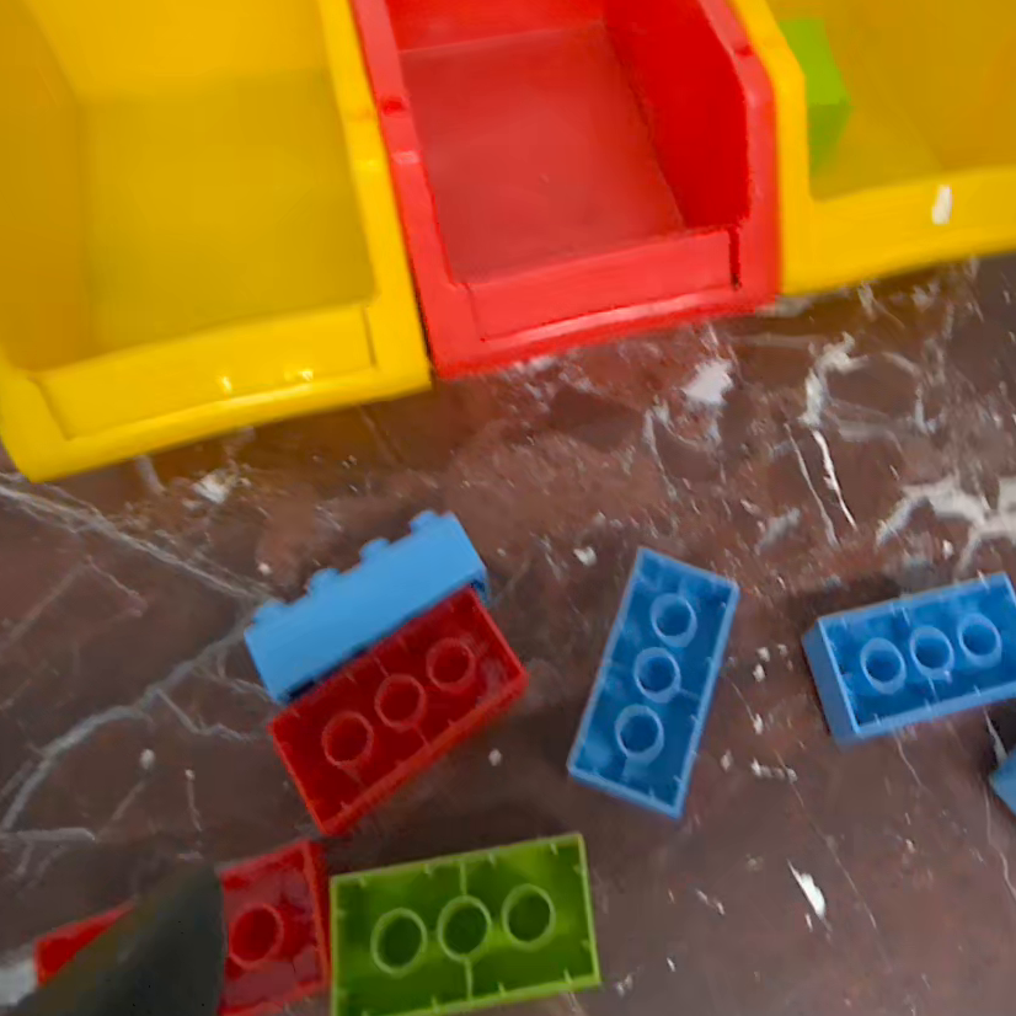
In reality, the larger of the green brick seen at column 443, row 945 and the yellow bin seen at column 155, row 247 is the yellow bin.
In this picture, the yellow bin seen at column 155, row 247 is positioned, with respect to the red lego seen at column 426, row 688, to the left.
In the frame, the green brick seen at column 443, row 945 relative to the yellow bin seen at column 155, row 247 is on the right.
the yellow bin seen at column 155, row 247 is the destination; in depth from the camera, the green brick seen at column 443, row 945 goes farther
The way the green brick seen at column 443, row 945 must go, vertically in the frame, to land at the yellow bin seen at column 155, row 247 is up.
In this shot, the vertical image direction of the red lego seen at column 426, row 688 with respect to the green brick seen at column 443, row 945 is up.
